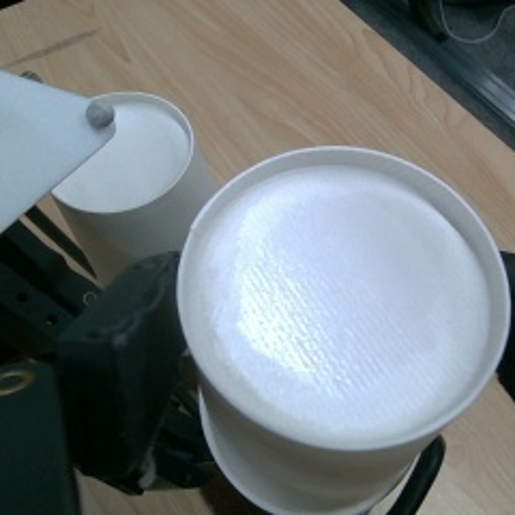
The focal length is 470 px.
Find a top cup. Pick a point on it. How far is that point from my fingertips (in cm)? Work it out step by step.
Where the fingertips would meet: pixel (331, 293), depth ≈ 11.2 cm
Top cup: pixel (346, 301), depth ≈ 8.2 cm
Ahead = object depth - fingertip depth = 8.2 - 11.2 = -3.0 cm
Right of the fingertips ≈ 0.0 cm
Down from the fingertips ≈ -0.1 cm
Distance = √(ahead² + right² + down²) = √((-3.0)² + 0.0² + (-0.1)²) = 3.0 cm
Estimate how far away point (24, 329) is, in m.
0.134
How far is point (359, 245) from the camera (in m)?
0.088
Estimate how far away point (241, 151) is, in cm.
35.1
